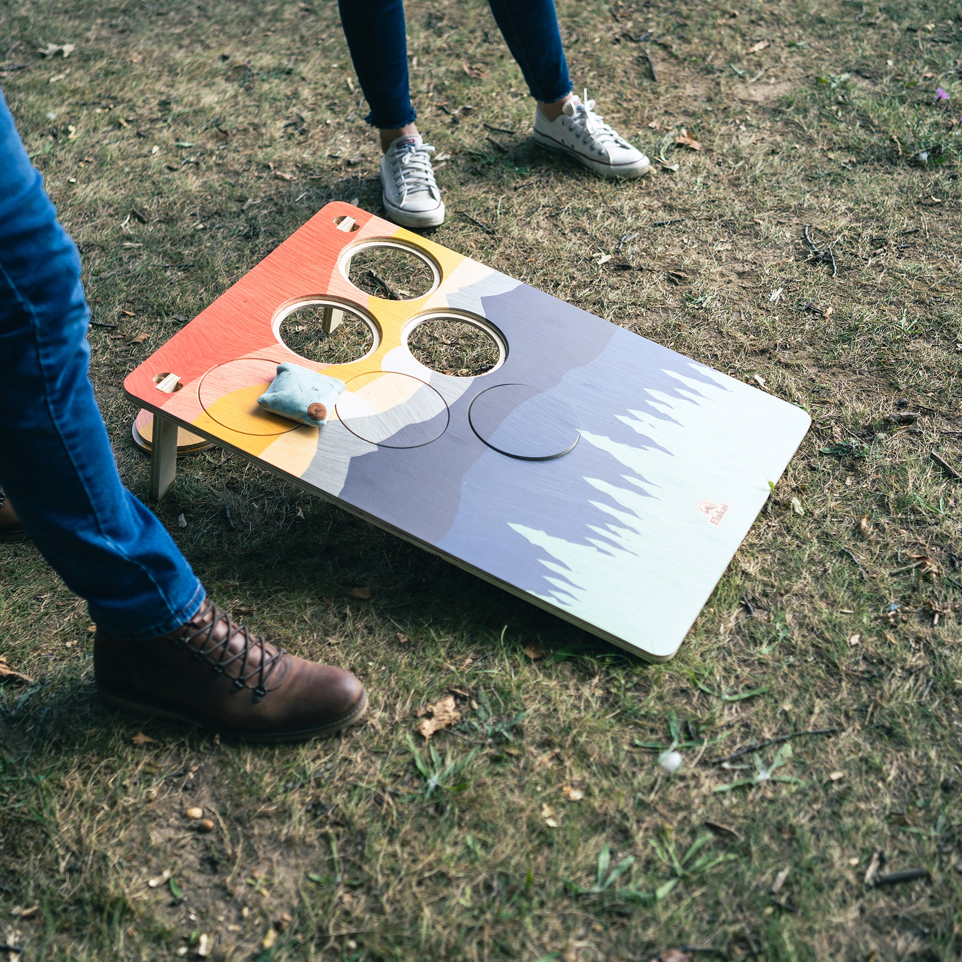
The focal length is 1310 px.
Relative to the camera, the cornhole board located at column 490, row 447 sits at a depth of one hundred fifty-nine centimetres.
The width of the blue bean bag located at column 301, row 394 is nine centimetres.
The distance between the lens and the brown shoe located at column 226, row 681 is one hundred thirty-nine centimetres.
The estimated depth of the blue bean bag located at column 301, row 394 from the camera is one hundred fifty-seven centimetres.
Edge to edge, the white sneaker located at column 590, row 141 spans eight centimetres.
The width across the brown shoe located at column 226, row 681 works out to eleven centimetres.
